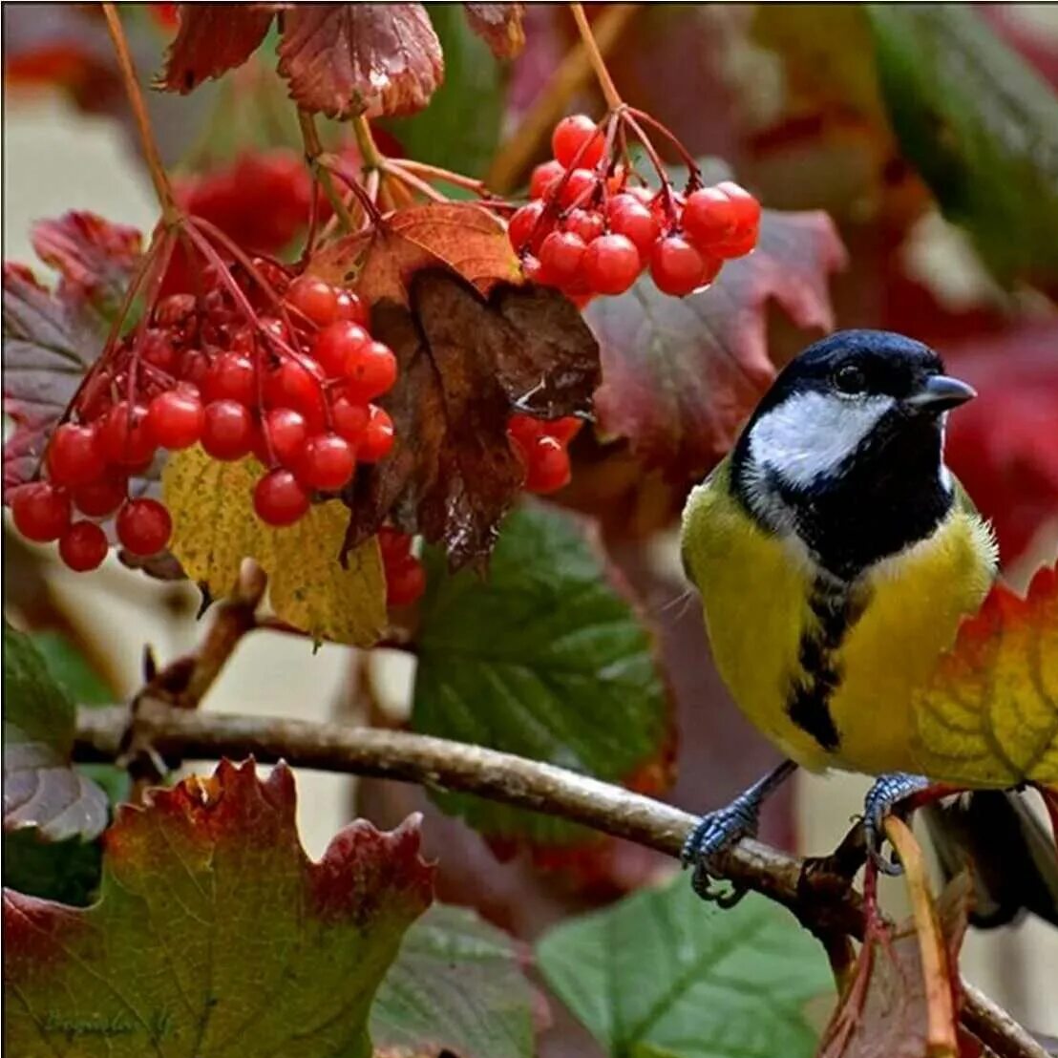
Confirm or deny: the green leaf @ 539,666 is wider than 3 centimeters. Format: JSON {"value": true}
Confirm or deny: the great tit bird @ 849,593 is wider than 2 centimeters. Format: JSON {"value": true}
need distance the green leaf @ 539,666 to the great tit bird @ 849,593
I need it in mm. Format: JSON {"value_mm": 55}
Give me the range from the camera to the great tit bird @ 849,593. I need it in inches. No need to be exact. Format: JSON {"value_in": 20}
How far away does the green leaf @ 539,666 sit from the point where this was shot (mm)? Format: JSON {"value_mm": 499}
